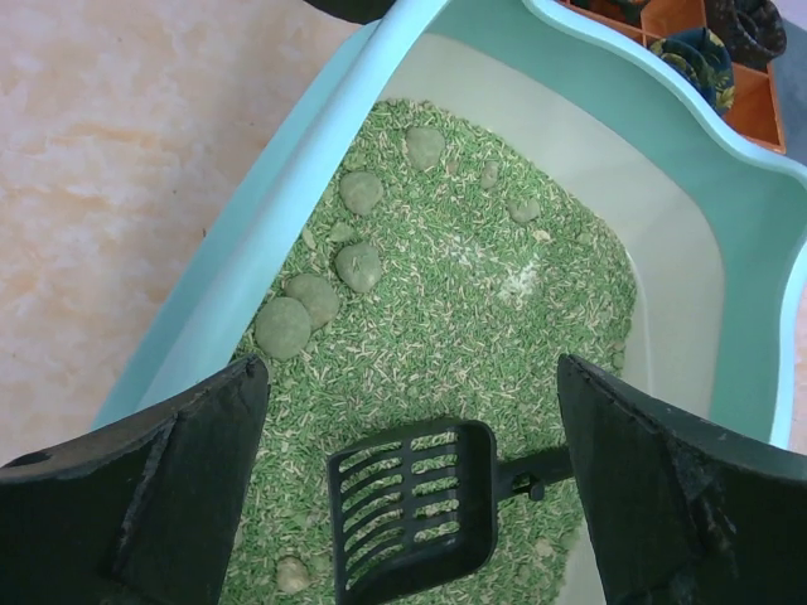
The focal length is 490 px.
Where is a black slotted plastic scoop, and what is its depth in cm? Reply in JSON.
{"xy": [419, 490], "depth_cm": 32.6}
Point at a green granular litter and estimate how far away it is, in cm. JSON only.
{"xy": [483, 295], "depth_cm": 38.1}
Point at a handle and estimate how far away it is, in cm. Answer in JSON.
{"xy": [522, 475], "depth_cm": 33.1}
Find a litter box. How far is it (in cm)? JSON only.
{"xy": [704, 207], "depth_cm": 35.3}
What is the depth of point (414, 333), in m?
0.344
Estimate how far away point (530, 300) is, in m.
0.389
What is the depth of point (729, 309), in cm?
33.4
